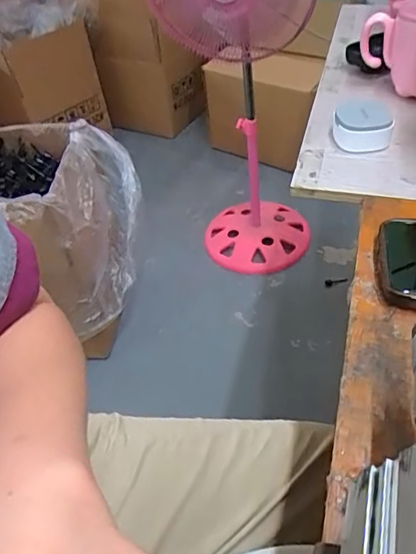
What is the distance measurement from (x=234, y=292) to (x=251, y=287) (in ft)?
0.155

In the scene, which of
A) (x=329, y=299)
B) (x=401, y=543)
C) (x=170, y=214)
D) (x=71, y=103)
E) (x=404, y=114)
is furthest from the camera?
(x=71, y=103)

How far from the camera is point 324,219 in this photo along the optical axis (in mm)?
1525

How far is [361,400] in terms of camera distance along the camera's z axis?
10.99 inches

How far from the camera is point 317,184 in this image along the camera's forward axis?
42.7 centimetres

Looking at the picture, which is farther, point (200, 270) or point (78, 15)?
point (78, 15)

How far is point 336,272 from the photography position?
1.307 metres

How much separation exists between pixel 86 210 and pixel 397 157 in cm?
71.7

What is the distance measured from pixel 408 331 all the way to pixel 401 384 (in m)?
0.039

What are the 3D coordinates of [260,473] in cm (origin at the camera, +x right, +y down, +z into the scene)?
(4.5, 16.6, 42.6)

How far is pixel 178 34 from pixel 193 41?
40 mm

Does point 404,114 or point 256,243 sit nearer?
point 404,114

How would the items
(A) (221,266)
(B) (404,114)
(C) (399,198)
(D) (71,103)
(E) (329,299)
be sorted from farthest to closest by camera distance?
(D) (71,103) → (A) (221,266) → (E) (329,299) → (B) (404,114) → (C) (399,198)

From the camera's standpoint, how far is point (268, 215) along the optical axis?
57.54 inches

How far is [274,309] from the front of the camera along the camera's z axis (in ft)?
4.189

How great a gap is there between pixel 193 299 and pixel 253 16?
0.711m

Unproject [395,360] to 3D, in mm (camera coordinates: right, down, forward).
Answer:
(113, 50, 293)

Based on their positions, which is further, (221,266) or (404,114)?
(221,266)

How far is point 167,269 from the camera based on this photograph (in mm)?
1435

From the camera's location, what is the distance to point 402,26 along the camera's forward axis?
474 mm

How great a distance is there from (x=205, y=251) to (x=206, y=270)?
0.065 m

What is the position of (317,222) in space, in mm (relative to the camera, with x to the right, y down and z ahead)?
(350, -174, 1551)

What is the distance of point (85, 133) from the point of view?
109.8 centimetres
